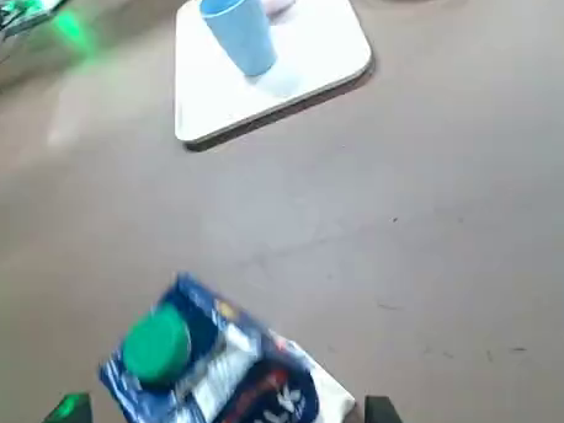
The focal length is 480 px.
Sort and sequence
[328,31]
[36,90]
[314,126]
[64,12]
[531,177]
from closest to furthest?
[531,177], [314,126], [328,31], [36,90], [64,12]

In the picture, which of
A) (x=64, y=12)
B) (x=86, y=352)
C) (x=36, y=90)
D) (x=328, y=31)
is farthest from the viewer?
(x=64, y=12)

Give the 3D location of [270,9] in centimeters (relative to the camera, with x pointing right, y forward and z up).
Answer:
(-1.8, 71.8, 29.9)

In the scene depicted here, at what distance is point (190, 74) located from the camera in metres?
0.708

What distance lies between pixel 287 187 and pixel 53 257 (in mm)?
319

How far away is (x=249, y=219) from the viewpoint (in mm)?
507

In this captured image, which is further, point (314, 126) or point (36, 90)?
point (36, 90)

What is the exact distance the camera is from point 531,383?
12.79 inches

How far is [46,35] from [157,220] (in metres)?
0.756

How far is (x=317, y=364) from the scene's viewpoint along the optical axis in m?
0.383

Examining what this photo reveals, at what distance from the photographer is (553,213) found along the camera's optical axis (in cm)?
39.0

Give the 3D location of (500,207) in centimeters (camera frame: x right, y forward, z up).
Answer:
(18.4, 41.1, 0.3)

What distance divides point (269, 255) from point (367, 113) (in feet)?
0.641

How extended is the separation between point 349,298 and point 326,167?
15.6cm

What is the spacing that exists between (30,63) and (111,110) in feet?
1.319

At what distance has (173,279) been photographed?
1.629ft

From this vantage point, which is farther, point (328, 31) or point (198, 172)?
point (328, 31)

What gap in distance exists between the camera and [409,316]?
0.383m

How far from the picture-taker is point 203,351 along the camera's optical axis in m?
0.212

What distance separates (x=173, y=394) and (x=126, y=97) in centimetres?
64.0

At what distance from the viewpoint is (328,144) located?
529mm

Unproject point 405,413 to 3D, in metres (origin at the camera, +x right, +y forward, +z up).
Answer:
(0.089, 0.341, -0.146)

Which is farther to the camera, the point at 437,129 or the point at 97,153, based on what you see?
the point at 97,153
